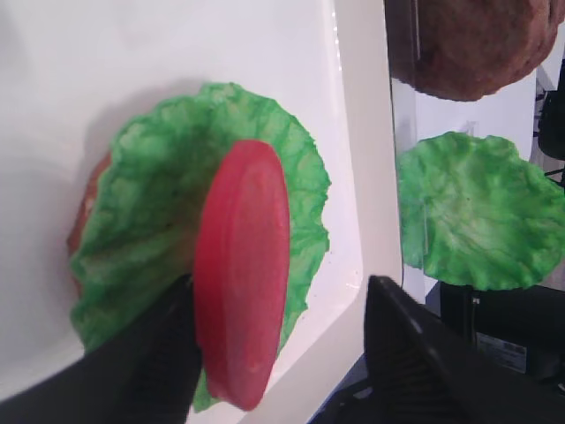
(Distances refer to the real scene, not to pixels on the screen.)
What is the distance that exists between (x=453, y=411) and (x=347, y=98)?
195mm

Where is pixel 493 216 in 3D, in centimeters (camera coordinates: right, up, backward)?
(13.6, -1.6, -28.3)

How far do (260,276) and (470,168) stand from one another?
19.9cm

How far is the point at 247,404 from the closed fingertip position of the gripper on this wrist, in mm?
35

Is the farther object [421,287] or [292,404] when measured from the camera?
[421,287]

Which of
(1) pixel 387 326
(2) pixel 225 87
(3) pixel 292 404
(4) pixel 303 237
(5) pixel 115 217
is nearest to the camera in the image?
(1) pixel 387 326

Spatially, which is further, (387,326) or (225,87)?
(225,87)

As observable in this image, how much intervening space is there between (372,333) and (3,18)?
0.129 meters

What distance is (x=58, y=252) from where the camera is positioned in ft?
0.448

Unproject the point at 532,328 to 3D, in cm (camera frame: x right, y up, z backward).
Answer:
(24.5, -13.3, -42.8)

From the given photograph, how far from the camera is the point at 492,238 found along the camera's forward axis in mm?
290

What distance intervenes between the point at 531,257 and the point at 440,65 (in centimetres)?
14.2

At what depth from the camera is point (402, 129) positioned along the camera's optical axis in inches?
10.12

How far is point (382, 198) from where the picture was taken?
26.0 cm

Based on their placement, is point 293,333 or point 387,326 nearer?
point 387,326

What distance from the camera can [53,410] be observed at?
6.0 cm

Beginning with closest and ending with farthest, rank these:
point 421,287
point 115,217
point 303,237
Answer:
point 115,217 < point 303,237 < point 421,287

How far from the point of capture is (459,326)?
1.534 ft

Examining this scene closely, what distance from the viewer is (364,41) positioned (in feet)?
0.732

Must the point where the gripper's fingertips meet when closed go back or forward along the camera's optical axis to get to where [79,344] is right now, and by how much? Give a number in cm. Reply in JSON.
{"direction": "forward", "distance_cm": 2.6}

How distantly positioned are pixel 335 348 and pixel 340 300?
29 millimetres

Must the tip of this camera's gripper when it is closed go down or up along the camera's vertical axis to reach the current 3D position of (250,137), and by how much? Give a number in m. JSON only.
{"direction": "up", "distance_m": 0.049}

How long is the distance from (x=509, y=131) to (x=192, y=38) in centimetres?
44.6

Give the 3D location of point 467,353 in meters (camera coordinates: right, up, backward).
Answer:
(0.033, -0.029, -0.079)

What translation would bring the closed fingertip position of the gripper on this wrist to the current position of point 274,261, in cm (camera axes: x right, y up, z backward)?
(-0.4, 0.6, -1.4)

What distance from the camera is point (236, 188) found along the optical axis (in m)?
0.111

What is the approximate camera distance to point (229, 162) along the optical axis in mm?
115
